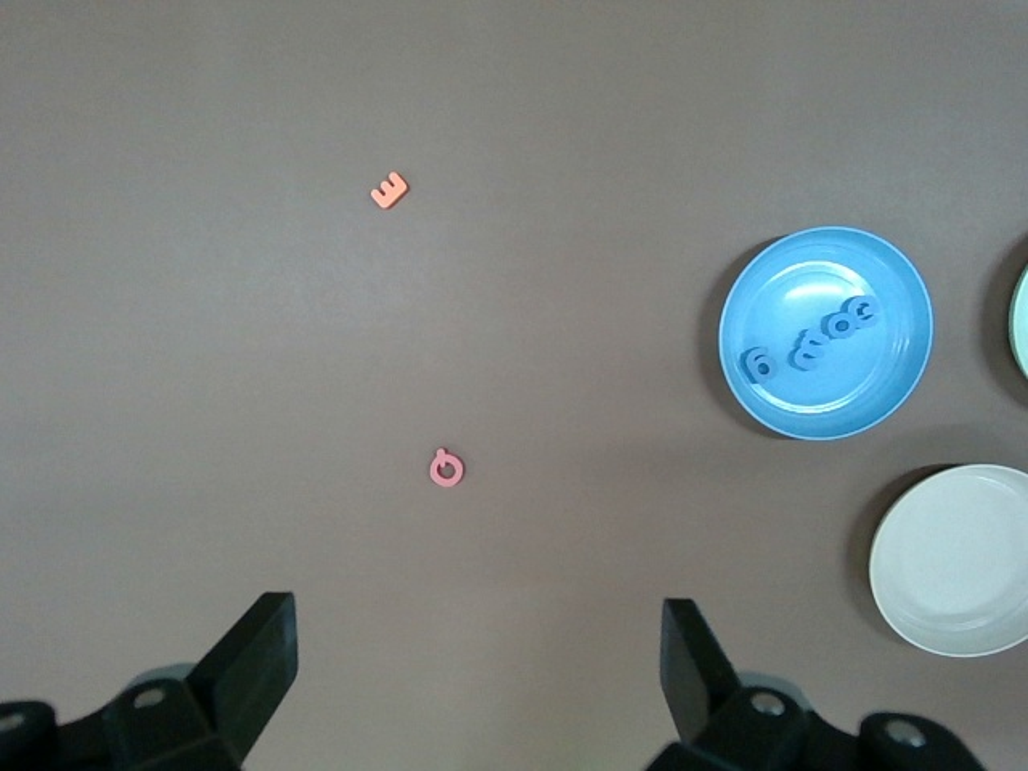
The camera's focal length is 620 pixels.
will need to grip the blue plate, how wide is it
0.195 metres.

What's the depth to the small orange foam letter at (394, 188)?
0.586 metres.

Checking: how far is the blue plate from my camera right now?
0.587 metres.

